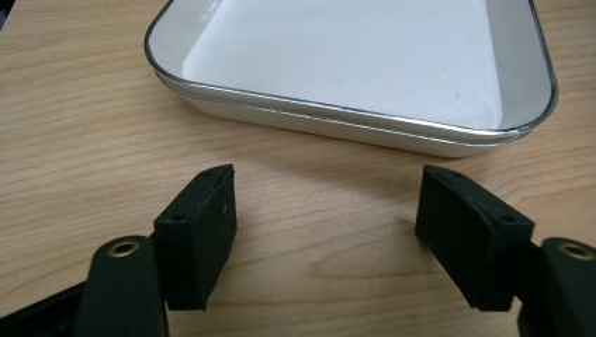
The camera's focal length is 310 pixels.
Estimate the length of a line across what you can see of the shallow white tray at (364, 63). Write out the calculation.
Real span ≈ 14.4 cm
Edge pixels: (160, 78), (554, 78)
Apparent span = 554 - 160 = 394 px
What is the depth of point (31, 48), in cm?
16.0
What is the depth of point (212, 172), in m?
0.090
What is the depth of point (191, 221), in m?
0.064
